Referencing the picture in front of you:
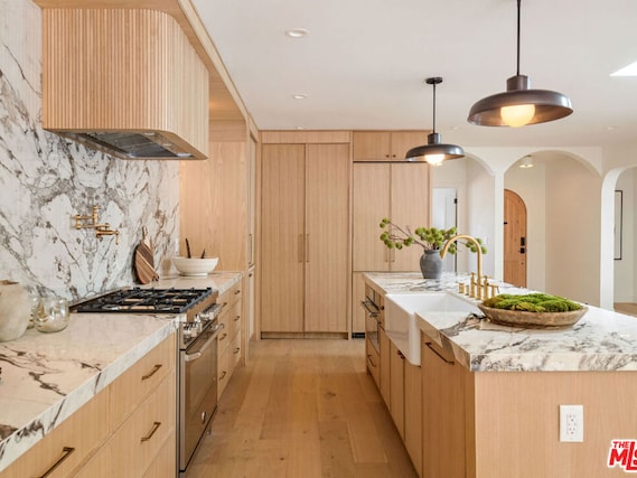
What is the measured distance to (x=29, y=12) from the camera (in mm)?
2074

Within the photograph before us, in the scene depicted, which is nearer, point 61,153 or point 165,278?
point 61,153

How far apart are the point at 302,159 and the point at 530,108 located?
3884 millimetres

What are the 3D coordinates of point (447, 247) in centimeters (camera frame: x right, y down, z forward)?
(84, 6, 327)

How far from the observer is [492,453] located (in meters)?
1.53

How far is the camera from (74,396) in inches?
45.8

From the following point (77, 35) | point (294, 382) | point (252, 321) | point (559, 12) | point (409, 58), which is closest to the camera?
point (77, 35)

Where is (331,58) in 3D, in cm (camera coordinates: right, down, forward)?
(9, -126, 347)

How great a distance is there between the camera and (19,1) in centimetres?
199

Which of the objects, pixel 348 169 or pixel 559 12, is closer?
pixel 559 12

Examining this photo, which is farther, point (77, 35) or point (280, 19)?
point (280, 19)

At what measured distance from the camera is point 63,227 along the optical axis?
232cm

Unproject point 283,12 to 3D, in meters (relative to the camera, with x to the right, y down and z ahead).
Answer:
(-0.19, -1.25, 2.73)

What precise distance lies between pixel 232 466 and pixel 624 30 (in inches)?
134

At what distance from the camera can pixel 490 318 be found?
192cm

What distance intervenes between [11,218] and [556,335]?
2.06m

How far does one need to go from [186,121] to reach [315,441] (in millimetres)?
1999

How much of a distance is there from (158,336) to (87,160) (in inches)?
48.0

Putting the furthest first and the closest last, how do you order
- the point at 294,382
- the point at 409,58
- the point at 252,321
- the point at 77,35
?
the point at 252,321 → the point at 294,382 → the point at 409,58 → the point at 77,35

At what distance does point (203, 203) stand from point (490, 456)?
350 centimetres

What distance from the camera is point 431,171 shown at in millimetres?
5931

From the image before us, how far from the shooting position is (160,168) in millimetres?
3804

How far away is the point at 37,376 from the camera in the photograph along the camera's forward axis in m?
1.26
